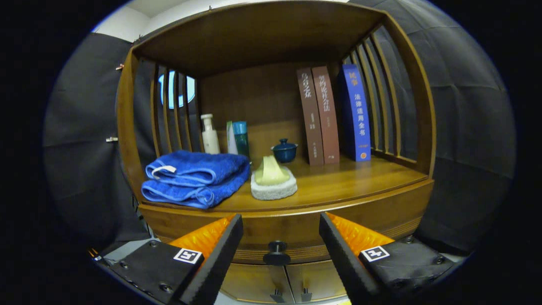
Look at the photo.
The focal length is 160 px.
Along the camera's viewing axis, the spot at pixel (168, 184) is 22.6 centimeters out.
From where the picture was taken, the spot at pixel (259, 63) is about 45.7 centimeters away.
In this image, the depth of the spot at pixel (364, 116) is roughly 31.3 centimeters.
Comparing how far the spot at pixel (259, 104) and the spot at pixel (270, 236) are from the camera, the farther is the spot at pixel (259, 104).
